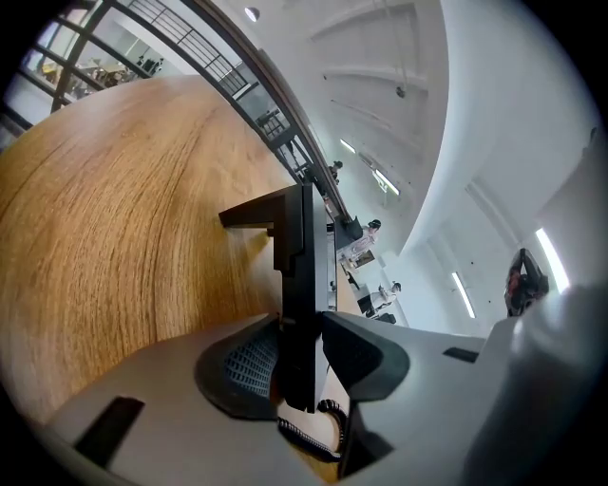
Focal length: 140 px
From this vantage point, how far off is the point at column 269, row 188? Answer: 33 centimetres
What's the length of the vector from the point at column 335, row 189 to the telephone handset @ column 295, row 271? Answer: 121 centimetres
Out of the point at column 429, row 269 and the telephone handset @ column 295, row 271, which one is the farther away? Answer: the point at column 429, row 269
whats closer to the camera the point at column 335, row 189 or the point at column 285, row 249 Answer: the point at column 285, row 249
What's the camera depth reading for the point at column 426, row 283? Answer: 337 centimetres
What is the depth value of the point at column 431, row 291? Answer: 322 centimetres
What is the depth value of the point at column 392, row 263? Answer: 399 centimetres
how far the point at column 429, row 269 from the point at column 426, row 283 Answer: 44 centimetres
